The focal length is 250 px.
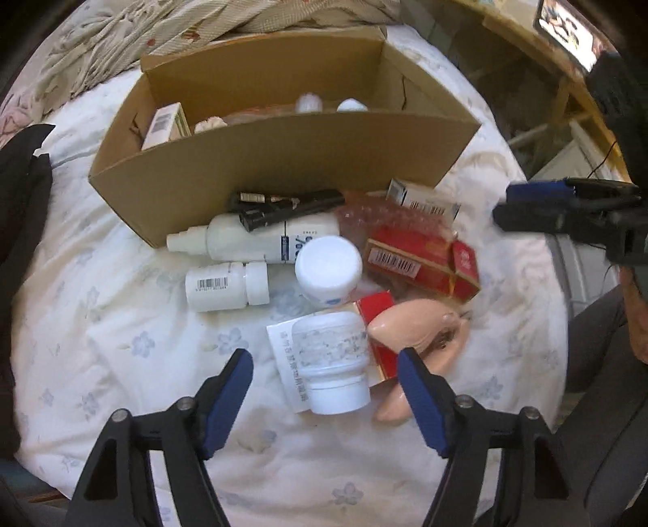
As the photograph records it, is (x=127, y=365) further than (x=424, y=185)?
No

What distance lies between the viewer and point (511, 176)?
0.240m

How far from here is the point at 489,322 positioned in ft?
0.587

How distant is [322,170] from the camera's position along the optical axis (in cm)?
16.5

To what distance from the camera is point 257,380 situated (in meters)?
0.151

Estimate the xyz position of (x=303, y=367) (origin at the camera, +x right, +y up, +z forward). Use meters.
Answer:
(-0.012, -0.044, 0.135)

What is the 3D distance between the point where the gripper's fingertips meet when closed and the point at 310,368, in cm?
1.2

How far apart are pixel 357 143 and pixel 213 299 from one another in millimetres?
141

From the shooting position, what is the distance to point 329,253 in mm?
140

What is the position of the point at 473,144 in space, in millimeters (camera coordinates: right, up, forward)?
(190, 183, 242)

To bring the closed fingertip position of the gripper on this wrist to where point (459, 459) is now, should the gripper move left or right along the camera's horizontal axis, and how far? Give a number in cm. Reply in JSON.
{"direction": "right", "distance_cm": 3.6}

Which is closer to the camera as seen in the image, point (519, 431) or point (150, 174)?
point (519, 431)

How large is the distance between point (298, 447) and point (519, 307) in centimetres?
22.5

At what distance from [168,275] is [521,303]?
310 mm

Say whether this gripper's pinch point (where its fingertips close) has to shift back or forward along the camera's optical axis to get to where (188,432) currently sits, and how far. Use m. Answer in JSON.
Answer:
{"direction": "back", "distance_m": 0.071}

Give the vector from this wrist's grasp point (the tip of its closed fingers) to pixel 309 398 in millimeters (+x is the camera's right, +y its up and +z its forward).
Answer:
(-9, -30, 7)

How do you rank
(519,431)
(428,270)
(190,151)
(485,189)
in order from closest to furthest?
(519,431)
(190,151)
(428,270)
(485,189)

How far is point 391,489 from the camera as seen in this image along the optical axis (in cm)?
13.4

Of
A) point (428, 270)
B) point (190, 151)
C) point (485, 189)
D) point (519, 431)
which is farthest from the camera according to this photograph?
point (485, 189)

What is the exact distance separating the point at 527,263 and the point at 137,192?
35.1 cm

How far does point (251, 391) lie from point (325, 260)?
3.76 inches

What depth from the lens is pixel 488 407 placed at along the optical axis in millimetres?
158

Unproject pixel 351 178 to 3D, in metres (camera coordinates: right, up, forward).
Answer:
(0.021, 0.084, 0.180)

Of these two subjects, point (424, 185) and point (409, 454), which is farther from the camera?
point (424, 185)

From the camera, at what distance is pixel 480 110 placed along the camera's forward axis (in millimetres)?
267

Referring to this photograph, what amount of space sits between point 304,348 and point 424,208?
5.76 inches

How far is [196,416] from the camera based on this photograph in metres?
0.066
